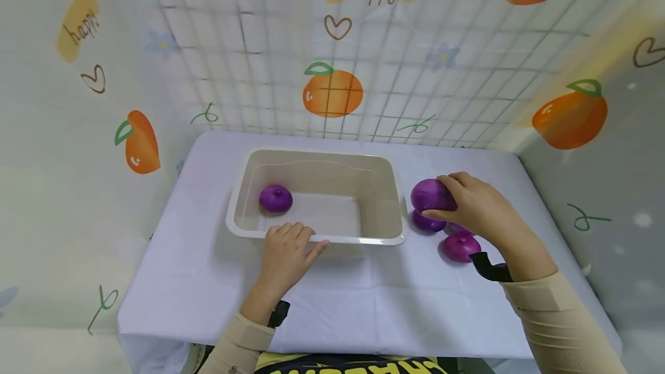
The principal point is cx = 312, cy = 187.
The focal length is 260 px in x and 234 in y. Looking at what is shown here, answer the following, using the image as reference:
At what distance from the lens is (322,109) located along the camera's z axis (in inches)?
28.29

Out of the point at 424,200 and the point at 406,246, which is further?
the point at 406,246

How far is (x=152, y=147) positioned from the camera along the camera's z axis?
0.628 meters

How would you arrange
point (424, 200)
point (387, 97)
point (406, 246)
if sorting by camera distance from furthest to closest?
1. point (387, 97)
2. point (406, 246)
3. point (424, 200)

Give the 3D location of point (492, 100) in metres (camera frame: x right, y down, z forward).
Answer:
(0.460, -0.247, 0.658)

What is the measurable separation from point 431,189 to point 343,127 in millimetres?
437

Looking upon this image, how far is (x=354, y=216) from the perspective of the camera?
0.637 meters

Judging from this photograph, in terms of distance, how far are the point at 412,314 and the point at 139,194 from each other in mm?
752

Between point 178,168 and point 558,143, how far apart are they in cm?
109.4

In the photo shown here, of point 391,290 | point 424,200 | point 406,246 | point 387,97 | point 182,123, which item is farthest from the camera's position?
point 182,123

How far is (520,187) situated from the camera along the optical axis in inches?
28.49

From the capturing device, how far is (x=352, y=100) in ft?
2.246

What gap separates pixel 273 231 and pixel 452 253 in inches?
16.19

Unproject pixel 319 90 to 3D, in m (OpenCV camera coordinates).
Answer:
(0.018, -0.277, 0.658)

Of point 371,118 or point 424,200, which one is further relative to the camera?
point 371,118

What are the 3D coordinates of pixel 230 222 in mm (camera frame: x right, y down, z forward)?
(-141, 66, 440)

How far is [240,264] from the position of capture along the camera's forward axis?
56.2cm

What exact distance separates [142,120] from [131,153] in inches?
3.79

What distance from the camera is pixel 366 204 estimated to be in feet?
2.101

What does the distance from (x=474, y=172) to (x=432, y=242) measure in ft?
0.961

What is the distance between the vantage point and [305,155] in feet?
1.990

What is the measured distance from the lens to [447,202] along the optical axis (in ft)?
1.315

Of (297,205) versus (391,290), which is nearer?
(391,290)
